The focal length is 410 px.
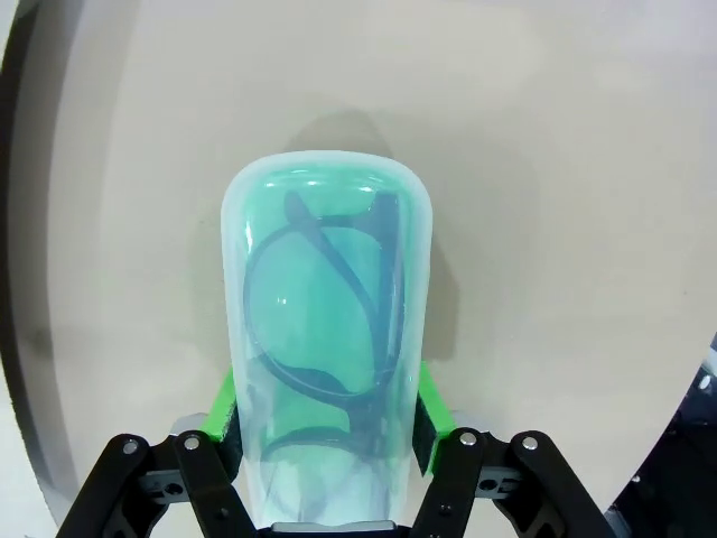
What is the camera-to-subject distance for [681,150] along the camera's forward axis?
123 mm

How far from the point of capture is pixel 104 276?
0.14 metres

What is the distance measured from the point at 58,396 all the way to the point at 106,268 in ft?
0.30

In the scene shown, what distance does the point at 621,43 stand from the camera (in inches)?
4.41

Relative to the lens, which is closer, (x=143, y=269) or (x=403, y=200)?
(x=403, y=200)

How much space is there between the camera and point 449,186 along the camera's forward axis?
0.13 meters

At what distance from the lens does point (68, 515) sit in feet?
0.21

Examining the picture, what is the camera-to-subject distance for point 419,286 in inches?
4.39

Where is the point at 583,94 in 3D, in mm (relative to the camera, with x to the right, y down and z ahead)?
(81, -65, 120)

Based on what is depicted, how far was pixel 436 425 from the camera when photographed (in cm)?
10.5

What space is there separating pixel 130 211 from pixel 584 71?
0.18 m

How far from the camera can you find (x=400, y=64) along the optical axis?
11.9cm

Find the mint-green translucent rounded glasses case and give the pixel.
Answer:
(326, 291)

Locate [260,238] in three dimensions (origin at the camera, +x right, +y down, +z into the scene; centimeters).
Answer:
(-2.6, -1.0, 10.3)

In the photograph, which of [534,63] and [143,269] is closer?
[534,63]

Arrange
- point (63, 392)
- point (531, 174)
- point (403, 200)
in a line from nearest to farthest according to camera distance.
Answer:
point (403, 200) < point (531, 174) < point (63, 392)

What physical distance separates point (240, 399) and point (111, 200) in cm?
9.2
